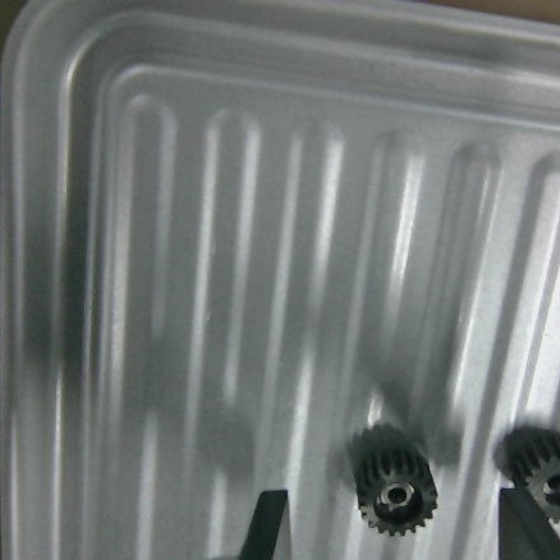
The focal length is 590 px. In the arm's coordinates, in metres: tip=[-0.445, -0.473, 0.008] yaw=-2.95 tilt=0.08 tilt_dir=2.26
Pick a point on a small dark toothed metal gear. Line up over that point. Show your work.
Small dark toothed metal gear: at (394, 496)
Going straight down, the gripper lands at: (392, 520)
Gap right in the picture ~ 0.001 m
Gap up in the picture ~ 0.005 m
Picture right, in the arm's axes = (cos(yaw), sin(yaw)) = (cos(-2.95), sin(-2.95)) = (-0.982, -0.190)
Picture up, in the arm's axes = (-sin(yaw), cos(yaw)) = (0.190, -0.982)
Move = gap right * picture right + gap up * picture up = 0.001 * (-0.982, -0.190) + 0.005 * (0.190, -0.982) = (0.000, -0.005) m
Goal = tip + move = (-0.445, -0.473) + (0.000, -0.005) = (-0.445, -0.478) m
Length of the move = sqrt(0.000**2 + (-0.005)**2) = 0.005 m
Lined up before moving (within 0.02 m)? 0.005 < 0.02, so yes
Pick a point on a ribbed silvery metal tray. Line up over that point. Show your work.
Ribbed silvery metal tray: at (67, 321)
Going straight down, the gripper lands at: (392, 520)
Gap right in the picture ~ -0.083 m
Gap up in the picture ~ 0.056 m
Picture right, in the arm's axes = (cos(yaw), sin(yaw)) = (cos(-2.95), sin(-2.95)) = (-0.982, -0.190)
Picture up, in the arm's axes = (-sin(yaw), cos(yaw)) = (0.190, -0.982)
Move = gap right * picture right + gap up * picture up = -0.083 * (-0.982, -0.190) + 0.056 * (0.190, -0.982) = (0.092, -0.039) m
Goal = tip + move = (-0.445, -0.473) + (0.092, -0.039) = (-0.353, -0.512) m
Length of the move = sqrt(0.092**2 + (-0.039)**2) = 0.100 m
Lined up before moving (within 0.02 m)? 0.100 >= 0.02, so no
